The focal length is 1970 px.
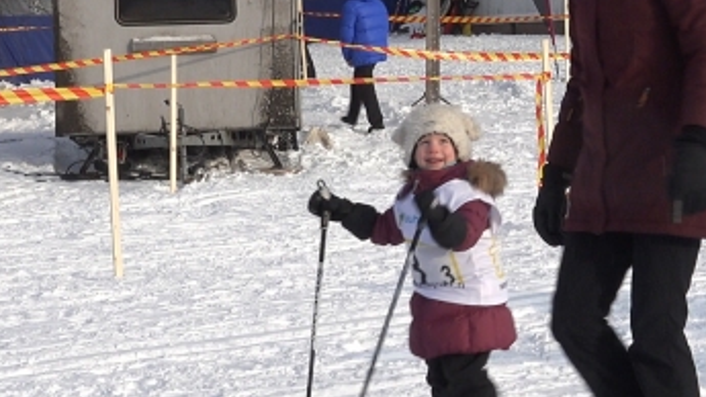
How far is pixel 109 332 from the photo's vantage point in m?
9.13

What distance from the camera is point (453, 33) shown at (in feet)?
116

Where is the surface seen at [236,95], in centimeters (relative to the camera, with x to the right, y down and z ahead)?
(-99, -88, 1676)

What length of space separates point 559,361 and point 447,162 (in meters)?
2.00

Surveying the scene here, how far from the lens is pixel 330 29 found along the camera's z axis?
38.3 meters

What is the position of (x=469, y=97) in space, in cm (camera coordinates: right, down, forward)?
(139, -120, 2337)

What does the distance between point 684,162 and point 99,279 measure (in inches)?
267

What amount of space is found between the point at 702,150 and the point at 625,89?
0.34m

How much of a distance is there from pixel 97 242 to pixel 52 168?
18.9 ft

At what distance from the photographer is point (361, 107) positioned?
842 inches

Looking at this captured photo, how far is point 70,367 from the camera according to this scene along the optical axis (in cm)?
823

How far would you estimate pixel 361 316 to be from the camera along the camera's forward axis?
9.17 metres

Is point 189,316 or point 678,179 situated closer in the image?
point 678,179

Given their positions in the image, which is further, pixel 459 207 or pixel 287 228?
pixel 287 228

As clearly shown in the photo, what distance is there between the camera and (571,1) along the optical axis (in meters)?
5.01

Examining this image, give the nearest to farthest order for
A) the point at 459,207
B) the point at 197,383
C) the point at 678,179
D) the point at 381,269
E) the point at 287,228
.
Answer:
1. the point at 678,179
2. the point at 459,207
3. the point at 197,383
4. the point at 381,269
5. the point at 287,228

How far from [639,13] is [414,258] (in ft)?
4.71

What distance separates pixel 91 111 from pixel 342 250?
18.0 feet

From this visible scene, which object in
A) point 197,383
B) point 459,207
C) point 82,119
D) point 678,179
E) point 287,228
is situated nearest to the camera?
point 678,179

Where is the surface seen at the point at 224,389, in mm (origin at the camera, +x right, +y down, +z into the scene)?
(-492, 730, 7542)

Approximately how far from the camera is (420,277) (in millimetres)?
6023

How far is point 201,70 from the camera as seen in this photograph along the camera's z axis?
656 inches

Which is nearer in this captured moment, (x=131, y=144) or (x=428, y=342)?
(x=428, y=342)
